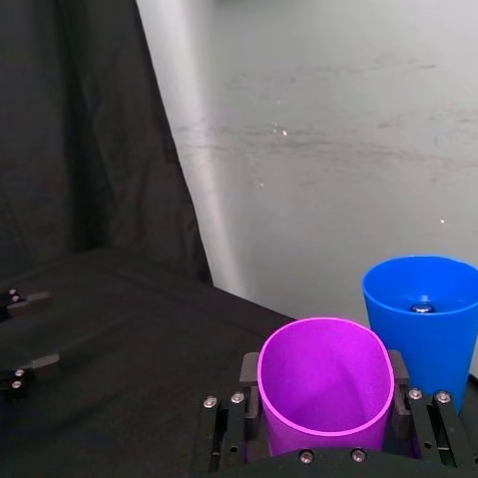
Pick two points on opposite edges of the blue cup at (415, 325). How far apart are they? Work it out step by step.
Physical size ~ 5.3 cm
Opposite edges: (368, 314), (475, 339)
Size in pixels = sqrt((475 - 368)**2 + (339 - 314)**2) = 110 px
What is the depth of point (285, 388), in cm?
16.7
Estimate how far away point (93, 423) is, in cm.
37.3
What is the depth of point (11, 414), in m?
0.395
